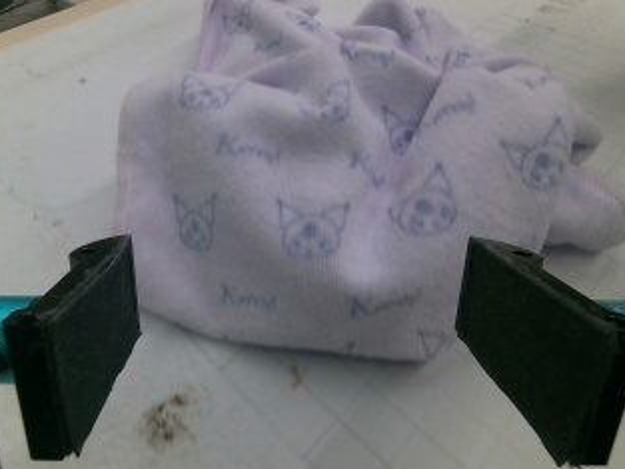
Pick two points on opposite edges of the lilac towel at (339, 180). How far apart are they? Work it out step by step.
Real size ≈ 22.3 cm
Endpoints: (120, 180), (596, 180)
Apparent size = 596 − 120 = 476 px
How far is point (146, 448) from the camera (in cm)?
16.5
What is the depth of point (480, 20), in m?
0.38
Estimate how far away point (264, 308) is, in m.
0.18
